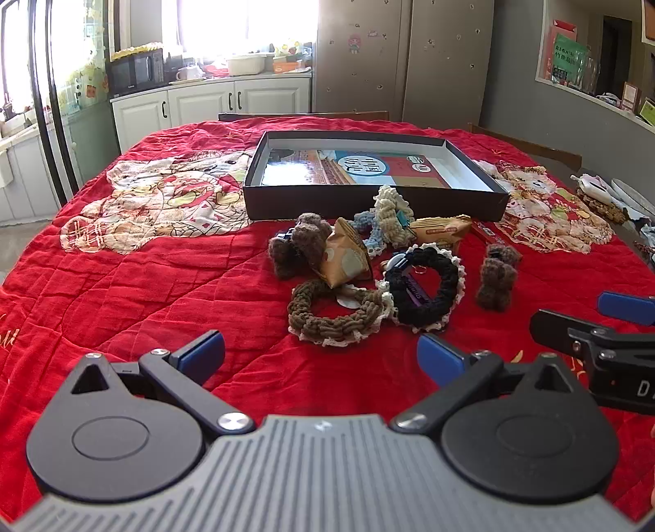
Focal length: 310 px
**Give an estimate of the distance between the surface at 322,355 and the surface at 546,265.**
Straight-line distance, the surface at 322,355 to the surface at 546,265: 27.4 centimeters.

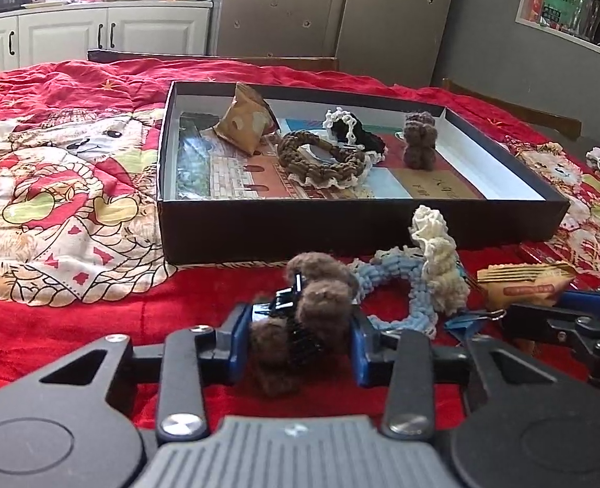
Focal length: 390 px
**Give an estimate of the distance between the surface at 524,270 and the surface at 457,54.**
Straight-line distance, the surface at 524,270 to the surface at 457,54: 153.8 centimeters.

